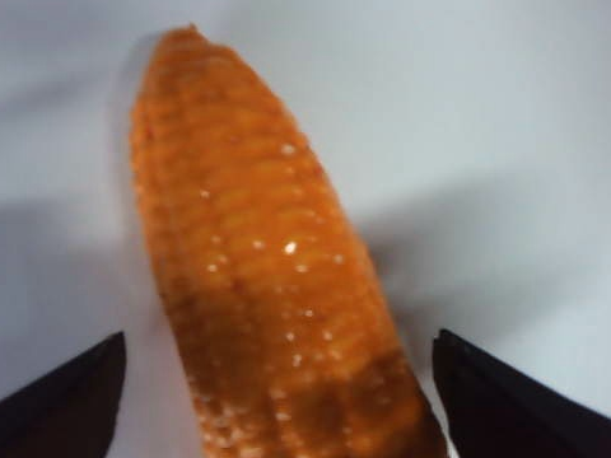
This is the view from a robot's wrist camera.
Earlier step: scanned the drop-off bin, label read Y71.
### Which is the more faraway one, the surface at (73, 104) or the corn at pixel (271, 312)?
the surface at (73, 104)

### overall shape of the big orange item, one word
Tapered

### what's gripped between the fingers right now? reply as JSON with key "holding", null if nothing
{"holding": null}

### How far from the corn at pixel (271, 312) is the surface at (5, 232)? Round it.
~8 cm

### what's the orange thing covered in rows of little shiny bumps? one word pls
Corn

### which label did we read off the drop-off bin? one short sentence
The drop-off bin's label read Y71.

